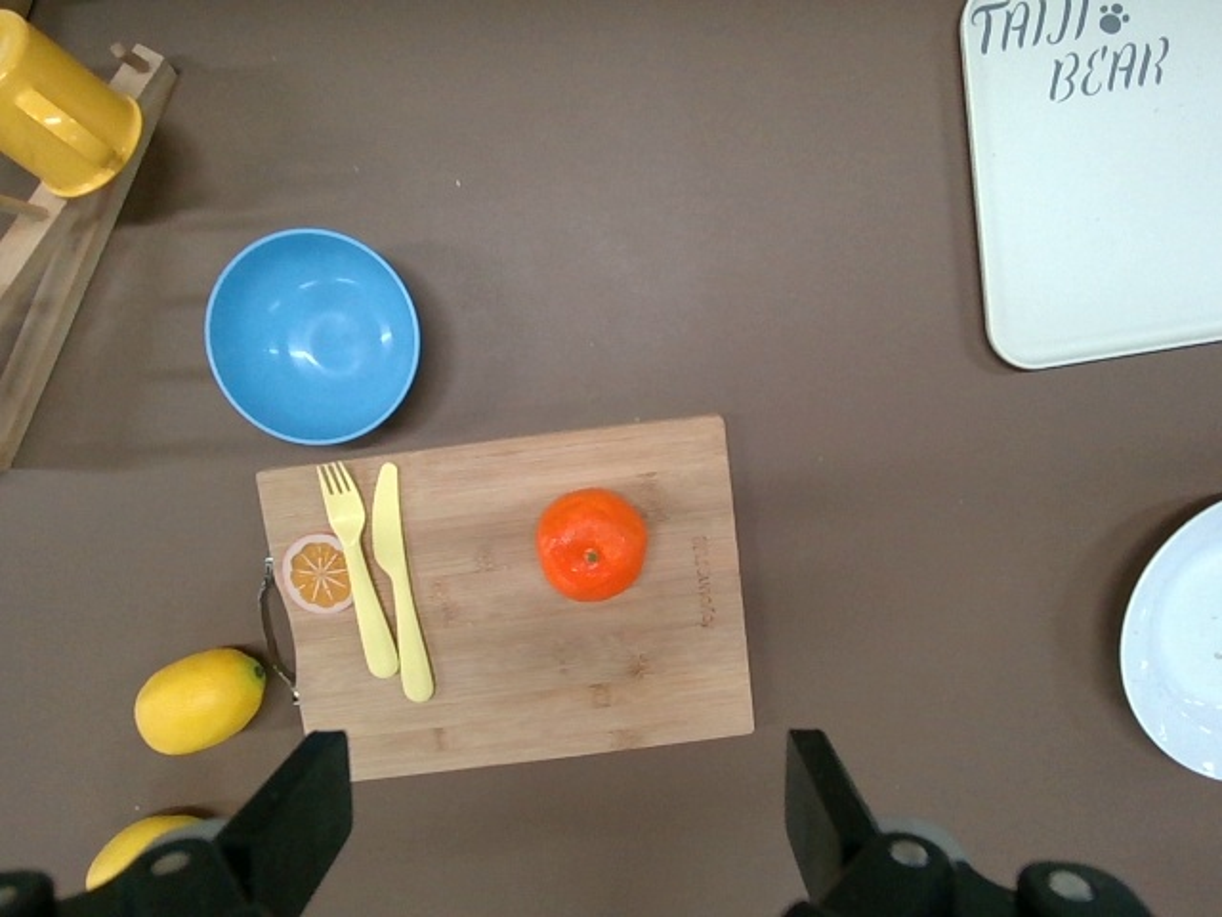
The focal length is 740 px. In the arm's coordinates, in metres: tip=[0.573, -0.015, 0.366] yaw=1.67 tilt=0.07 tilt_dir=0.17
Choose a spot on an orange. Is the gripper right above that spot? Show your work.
Orange: at (592, 535)
Where the gripper would land: (599, 474)
Error right in the image ≈ -0.004 m
Error up in the image ≈ -0.029 m
Image right, in the arm's axes = (cos(yaw), sin(yaw)) = (cos(1.67), sin(1.67)) = (-0.099, 0.995)
Image up, in the arm's axes = (-sin(yaw), cos(yaw)) = (-0.995, -0.099)
Move = error right · image right + error up · image up = -0.004 · (-0.099, 0.995) + (-0.029) · (-0.995, -0.099) = (0.029, -0.001) m
Target = tip + move = (0.573, -0.015) + (0.029, -0.001) = (0.602, -0.016) m
Length of the move = √(0.029² + (-0.001)²) = 0.029 m
Lined up (within 0.02 m)? 0.029 ≥ 0.02, so no
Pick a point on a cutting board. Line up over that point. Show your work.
Cutting board: at (545, 677)
Where the gripper would land: (599, 474)
Error right in the image ≈ -0.043 m
Error up in the image ≈ -0.147 m
Image right, in the arm's axes = (cos(yaw), sin(yaw)) = (cos(1.67), sin(1.67)) = (-0.099, 0.995)
Image up, in the arm's axes = (-sin(yaw), cos(yaw)) = (-0.995, -0.099)
Move = error right · image right + error up · image up = -0.043 · (-0.099, 0.995) + (-0.147) · (-0.995, -0.099) = (0.151, -0.028) m
Target = tip + move = (0.573, -0.015) + (0.151, -0.028) = (0.724, -0.043) m
Length of the move = √(0.151² + (-0.028)²) = 0.154 m
Lined up already (within 0.02 m)? 0.154 ≥ 0.02, so no
